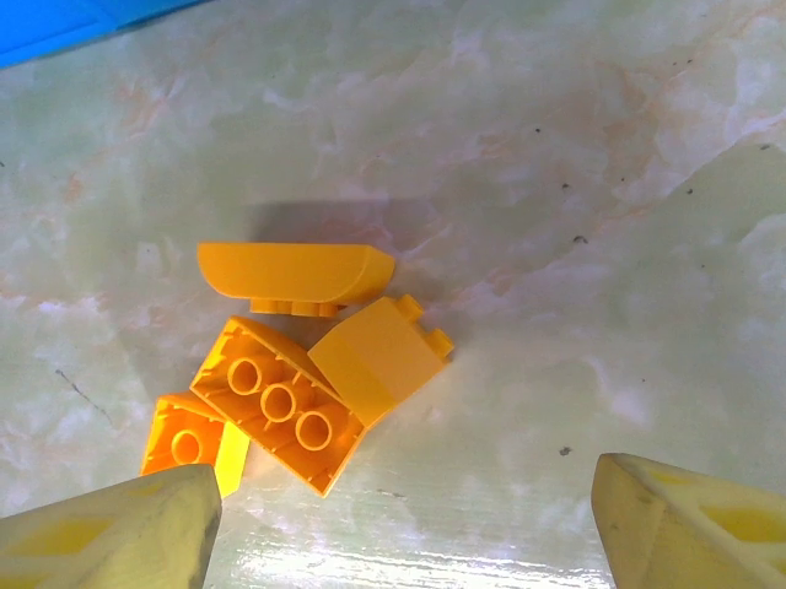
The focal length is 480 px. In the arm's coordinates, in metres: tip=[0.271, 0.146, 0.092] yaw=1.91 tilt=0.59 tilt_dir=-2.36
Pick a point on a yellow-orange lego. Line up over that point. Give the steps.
Yellow-orange lego: at (287, 279)
Spot straight below the gripper: (468, 417)
Error right in the image ≈ -0.052 m
Error up in the image ≈ 0.048 m
Image right, in the arm's axes = (cos(yaw), sin(yaw)) = (cos(1.91), sin(1.91)) = (-0.333, 0.943)
Image up, in the arm's axes = (-sin(yaw), cos(yaw)) = (-0.943, -0.333)
Move = error right × image right + error up × image up = -0.052 × (-0.333, 0.943) + 0.048 × (-0.943, -0.333) = (-0.028, -0.065) m
Target = tip + move = (0.271, 0.146) + (-0.028, -0.065) = (0.243, 0.081) m
Distance to move = √((-0.028)² + (-0.065)²) = 0.071 m
Lined up already (within 0.02 m)? 0.071 ≥ 0.02, so no
